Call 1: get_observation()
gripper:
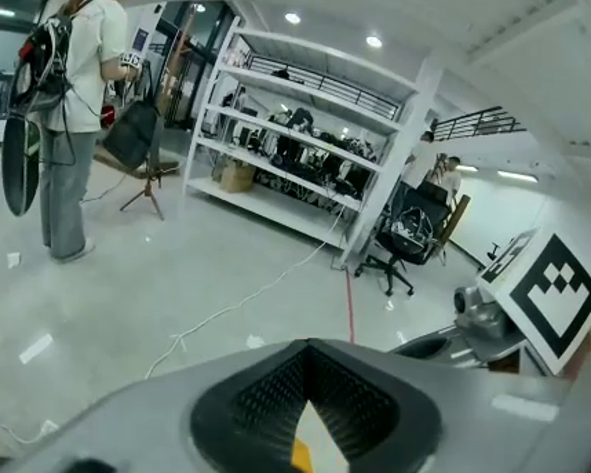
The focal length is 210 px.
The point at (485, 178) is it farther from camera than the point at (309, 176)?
Yes
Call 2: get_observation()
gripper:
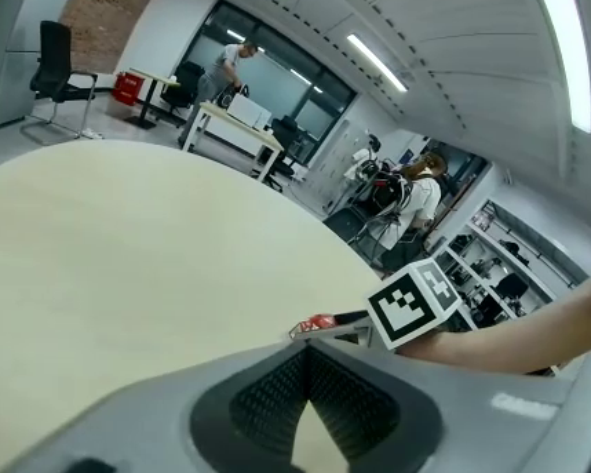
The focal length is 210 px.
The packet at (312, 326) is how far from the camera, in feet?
1ft
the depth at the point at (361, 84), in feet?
13ft
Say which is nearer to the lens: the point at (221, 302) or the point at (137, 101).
The point at (221, 302)
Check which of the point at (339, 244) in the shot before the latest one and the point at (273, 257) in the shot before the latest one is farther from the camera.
The point at (339, 244) in the shot before the latest one
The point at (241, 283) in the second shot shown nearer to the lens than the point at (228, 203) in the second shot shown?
Yes
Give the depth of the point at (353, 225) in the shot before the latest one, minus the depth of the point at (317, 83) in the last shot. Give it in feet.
-6ft
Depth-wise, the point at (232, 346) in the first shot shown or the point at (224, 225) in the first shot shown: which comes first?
The point at (232, 346) in the first shot shown
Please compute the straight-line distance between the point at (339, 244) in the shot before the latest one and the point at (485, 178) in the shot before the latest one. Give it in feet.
19ft
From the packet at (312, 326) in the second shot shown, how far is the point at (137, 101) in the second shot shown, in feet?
17ft
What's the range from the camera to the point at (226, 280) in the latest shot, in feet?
1ft
